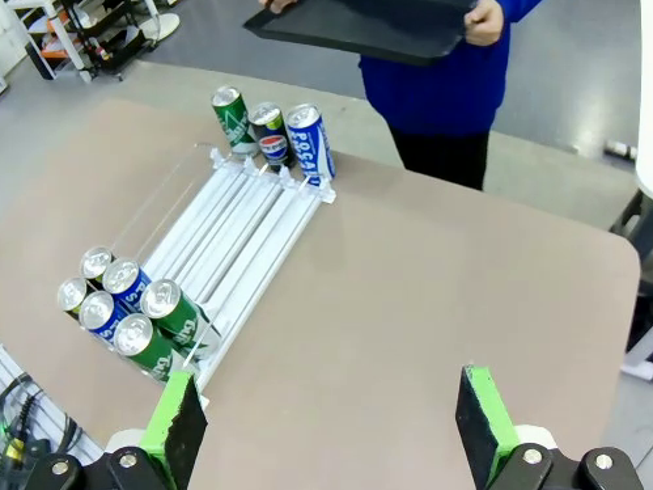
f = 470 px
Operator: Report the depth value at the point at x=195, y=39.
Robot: about 113.1 inches
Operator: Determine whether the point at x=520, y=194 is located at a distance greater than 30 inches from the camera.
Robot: yes
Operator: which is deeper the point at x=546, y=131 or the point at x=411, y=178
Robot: the point at x=546, y=131
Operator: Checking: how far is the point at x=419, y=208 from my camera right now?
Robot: about 27.7 inches
